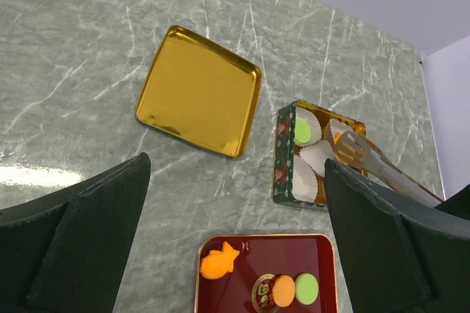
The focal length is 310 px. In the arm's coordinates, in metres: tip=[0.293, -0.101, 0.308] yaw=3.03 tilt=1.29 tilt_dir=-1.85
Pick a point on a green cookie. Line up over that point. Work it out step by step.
Green cookie: at (307, 285)
Going straight down, the gripper lands at: (126, 210)
Gap right in the picture ≈ 0.282 m
Gap up in the picture ≈ -0.096 m
Picture right, in the arm's axes = (cos(yaw), sin(yaw)) = (cos(3.03), sin(3.03)) = (-0.994, 0.111)
Picture up, in the arm's axes = (-sin(yaw), cos(yaw)) = (-0.111, -0.994)
Move = gap right × picture right + gap up × picture up = 0.282 × (-0.994, 0.111) + (-0.096) × (-0.111, -0.994) = (-0.270, 0.127) m
Target = tip + move = (0.293, -0.101) + (-0.270, 0.127) = (0.023, 0.026) m
Length of the move = √((-0.270)² + 0.127²) = 0.298 m
Lined up before the move (within 0.02 m)? 0.298 ≥ 0.02, so no
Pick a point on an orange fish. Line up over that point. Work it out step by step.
Orange fish: at (216, 264)
Going straight down, the gripper lands at: (126, 210)
Gap right in the picture ≈ 0.122 m
Gap up in the picture ≈ -0.063 m
Picture right, in the arm's axes = (cos(yaw), sin(yaw)) = (cos(3.03), sin(3.03)) = (-0.994, 0.111)
Picture up, in the arm's axes = (-sin(yaw), cos(yaw)) = (-0.111, -0.994)
Move = gap right × picture right + gap up × picture up = 0.122 × (-0.994, 0.111) + (-0.063) × (-0.111, -0.994) = (-0.114, 0.076) m
Target = tip + move = (0.293, -0.101) + (-0.114, 0.076) = (0.179, -0.025) m
Length of the move = √((-0.114)² + 0.076²) = 0.137 m
Lined up before the move (within 0.02 m)? 0.137 ≥ 0.02, so no
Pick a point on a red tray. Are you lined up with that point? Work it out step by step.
Red tray: at (268, 256)
Going straight down, the gripper lands at: (126, 210)
Gap right in the picture ≈ 0.216 m
Gap up in the picture ≈ -0.054 m
Picture right, in the arm's axes = (cos(yaw), sin(yaw)) = (cos(3.03), sin(3.03)) = (-0.994, 0.111)
Picture up, in the arm's axes = (-sin(yaw), cos(yaw)) = (-0.111, -0.994)
Move = gap right × picture right + gap up × picture up = 0.216 × (-0.994, 0.111) + (-0.054) × (-0.111, -0.994) = (-0.209, 0.078) m
Target = tip + move = (0.293, -0.101) + (-0.209, 0.078) = (0.084, -0.023) m
Length of the move = √((-0.209)² + 0.078²) = 0.223 m
Lined up (within 0.02 m)? 0.223 ≥ 0.02, so no
